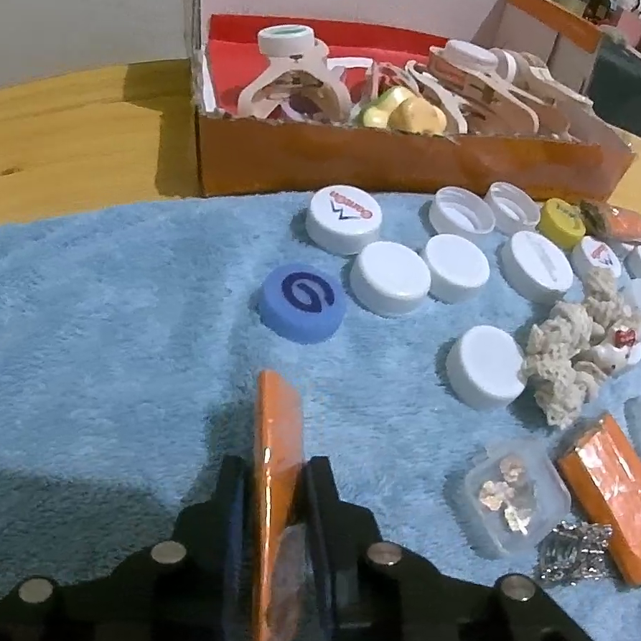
Q: Any idea how far the blue towel at (22, 362) is from the blue cap at (302, 306)?
A: 10.5 cm
Q: Any idea how far the orange packet at (277, 413) is from the yellow cap at (560, 214)?
A: 20.3 cm
Q: Find which of the cardboard box and the blue cap at (302, 306) lies farther from the camera.
A: the cardboard box
Q: Which of the yellow cap at (560, 214) or the orange packet is the shorter distance from the camera?
A: the orange packet
